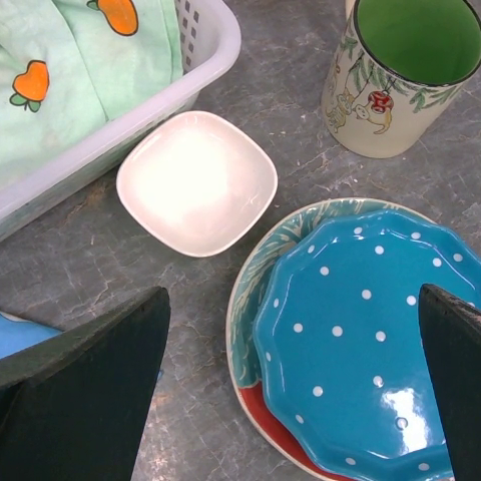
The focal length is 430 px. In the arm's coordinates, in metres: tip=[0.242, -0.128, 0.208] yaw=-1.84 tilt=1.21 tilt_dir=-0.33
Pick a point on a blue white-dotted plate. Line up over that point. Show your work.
Blue white-dotted plate: pixel (348, 385)
Where the gripper would land: (257, 340)
Error right in the image ~ 0.067 m
Error up in the image ~ -0.030 m
Image right, in the arm's axes = (cos(yaw), sin(yaw)) = (cos(-1.84), sin(-1.84)) = (-0.266, -0.964)
Image up, in the arm's axes = (-sin(yaw), cos(yaw)) = (0.964, -0.266)
Move = error right * image right + error up * image up = 0.067 * (-0.266, -0.964) + (-0.030) * (0.964, -0.266) = (-0.047, -0.057) m
Goal = tip + move = (0.242, -0.128) + (-0.047, -0.057) = (0.195, -0.185) m
Distance to move = sqrt((-0.047)**2 + (-0.057)**2) = 0.074 m
Lined up already (within 0.02 m)? 0.074 >= 0.02, so no
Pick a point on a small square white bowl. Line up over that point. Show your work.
Small square white bowl: pixel (197, 179)
Where the gripper would land: (257, 340)
Error right in the image ~ -0.048 m
Error up in the image ~ 0.126 m
Image right, in the arm's axes = (cos(yaw), sin(yaw)) = (cos(-1.84), sin(-1.84)) = (-0.266, -0.964)
Image up, in the arm's axes = (-sin(yaw), cos(yaw)) = (0.964, -0.266)
Move = error right * image right + error up * image up = -0.048 * (-0.266, -0.964) + 0.126 * (0.964, -0.266) = (0.134, 0.013) m
Goal = tip + move = (0.242, -0.128) + (0.134, 0.013) = (0.376, -0.115) m
Distance to move = sqrt(0.134**2 + 0.013**2) = 0.135 m
Lined up already (within 0.02 m)? 0.135 >= 0.02, so no
